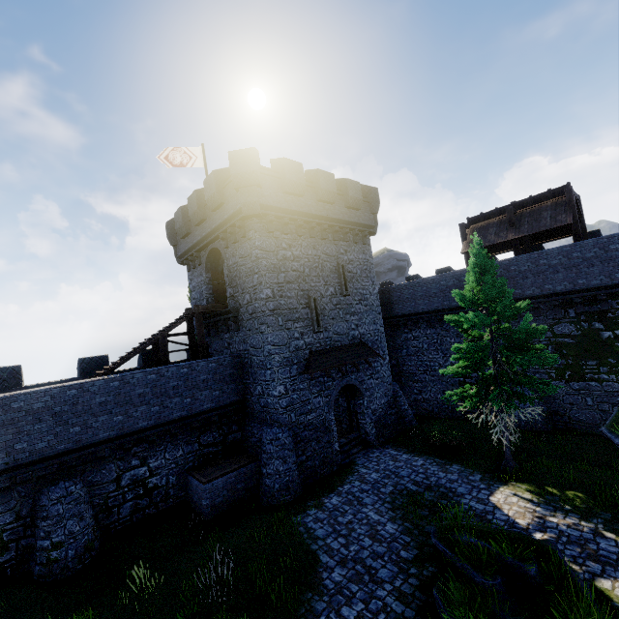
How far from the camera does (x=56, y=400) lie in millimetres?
12266

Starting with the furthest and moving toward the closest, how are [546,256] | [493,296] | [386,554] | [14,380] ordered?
[546,256]
[14,380]
[493,296]
[386,554]

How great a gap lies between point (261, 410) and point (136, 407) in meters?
5.89

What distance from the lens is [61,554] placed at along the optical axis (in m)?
11.1

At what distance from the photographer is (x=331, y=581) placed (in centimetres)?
914

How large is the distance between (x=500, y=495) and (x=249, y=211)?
1651 centimetres

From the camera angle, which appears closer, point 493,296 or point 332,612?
point 332,612

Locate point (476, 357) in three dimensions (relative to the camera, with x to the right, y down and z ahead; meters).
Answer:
(7.30, 2.09, 13.54)

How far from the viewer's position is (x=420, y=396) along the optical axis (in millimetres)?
25016

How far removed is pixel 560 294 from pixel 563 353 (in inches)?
137

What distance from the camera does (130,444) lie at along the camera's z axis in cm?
1380

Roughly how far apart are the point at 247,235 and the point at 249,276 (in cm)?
215

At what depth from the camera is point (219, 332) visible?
19.7 m

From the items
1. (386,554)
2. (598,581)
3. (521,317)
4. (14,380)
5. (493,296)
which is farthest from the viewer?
(521,317)

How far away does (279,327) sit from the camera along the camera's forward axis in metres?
16.0

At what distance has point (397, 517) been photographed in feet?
38.8

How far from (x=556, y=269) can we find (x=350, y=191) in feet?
42.1

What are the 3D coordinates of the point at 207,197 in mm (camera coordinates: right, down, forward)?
(-5775, -6322, 17516)

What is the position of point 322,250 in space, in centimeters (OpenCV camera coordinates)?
(80, -364, 1895)

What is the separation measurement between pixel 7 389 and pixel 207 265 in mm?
11593

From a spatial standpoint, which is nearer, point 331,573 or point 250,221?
point 331,573

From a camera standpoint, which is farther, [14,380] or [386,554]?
[14,380]

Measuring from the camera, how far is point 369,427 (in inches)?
759
